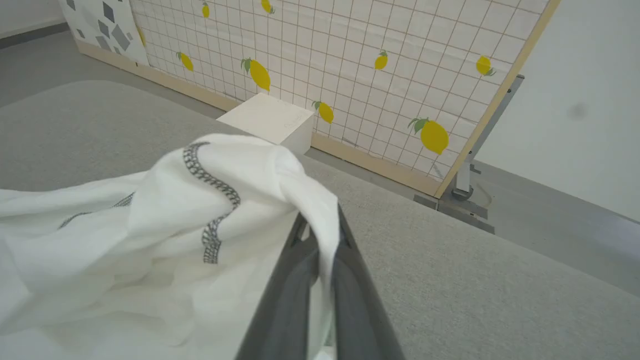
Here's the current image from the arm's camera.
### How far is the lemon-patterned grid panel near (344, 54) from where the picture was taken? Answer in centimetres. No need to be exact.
about 75 centimetres

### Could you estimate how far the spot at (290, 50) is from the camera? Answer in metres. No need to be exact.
about 0.81 metres

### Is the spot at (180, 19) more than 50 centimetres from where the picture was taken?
yes

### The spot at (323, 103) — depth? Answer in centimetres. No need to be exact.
about 87 centimetres

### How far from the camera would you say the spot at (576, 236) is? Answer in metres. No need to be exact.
about 0.88 metres

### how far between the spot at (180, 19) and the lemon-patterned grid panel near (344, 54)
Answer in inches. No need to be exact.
about 24 inches

